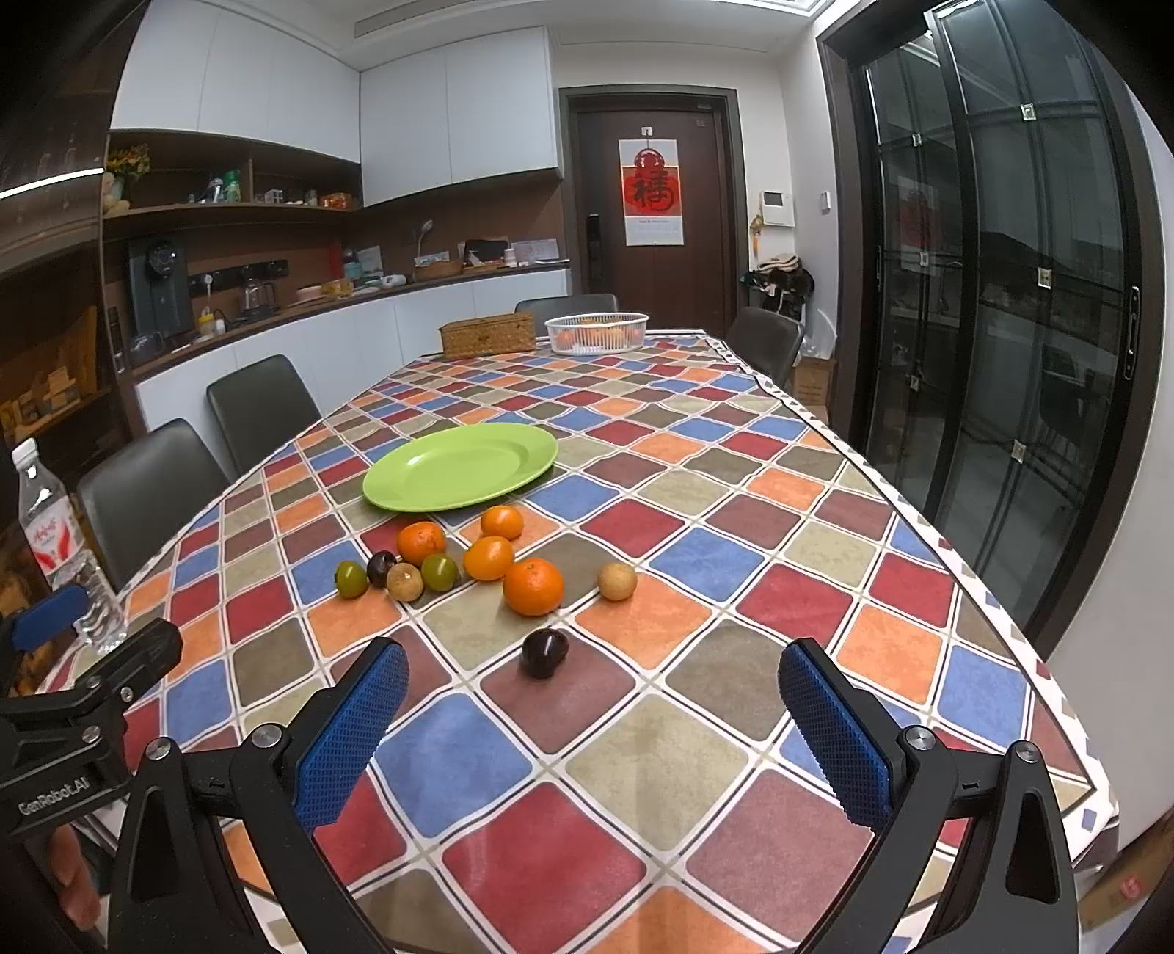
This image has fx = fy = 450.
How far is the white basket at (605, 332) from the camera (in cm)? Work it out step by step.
Real size ≈ 23.5 cm
Opposite edges: (549, 338), (645, 329)
Size in pixels = √((645 − 549)² + (338 − 329)²) = 96 px
Depth = focal length × real size / size in pixels = 450 × 23.5 / 96 = 110.2 cm
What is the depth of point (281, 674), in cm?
24.2
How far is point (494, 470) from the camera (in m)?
0.48
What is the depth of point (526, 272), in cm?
196.4
